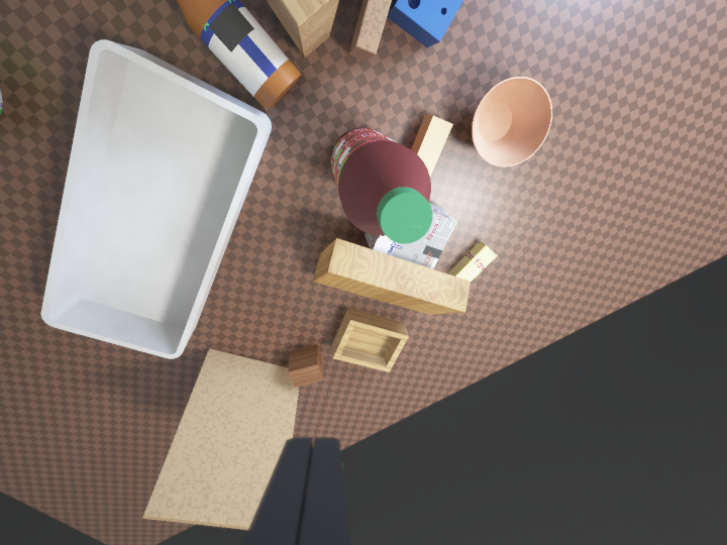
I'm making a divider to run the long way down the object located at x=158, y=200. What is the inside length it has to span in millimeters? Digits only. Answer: 268
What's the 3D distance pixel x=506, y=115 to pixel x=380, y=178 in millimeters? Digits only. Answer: 236
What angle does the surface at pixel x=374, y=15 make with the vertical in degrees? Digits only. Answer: 90
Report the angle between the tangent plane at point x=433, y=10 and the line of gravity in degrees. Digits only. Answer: 90
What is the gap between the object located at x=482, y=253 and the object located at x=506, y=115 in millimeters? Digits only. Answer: 101
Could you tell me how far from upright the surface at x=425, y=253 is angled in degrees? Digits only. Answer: 90
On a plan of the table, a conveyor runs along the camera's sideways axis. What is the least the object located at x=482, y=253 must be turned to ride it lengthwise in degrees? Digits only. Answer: 50
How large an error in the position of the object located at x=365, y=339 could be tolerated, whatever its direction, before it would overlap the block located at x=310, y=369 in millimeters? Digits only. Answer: 18
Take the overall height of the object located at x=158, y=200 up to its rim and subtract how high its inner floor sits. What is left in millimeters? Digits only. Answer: 49
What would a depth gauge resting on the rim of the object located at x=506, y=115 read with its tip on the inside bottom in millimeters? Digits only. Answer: 37
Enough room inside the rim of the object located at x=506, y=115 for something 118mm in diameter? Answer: no
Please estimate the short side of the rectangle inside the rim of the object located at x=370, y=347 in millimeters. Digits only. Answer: 48
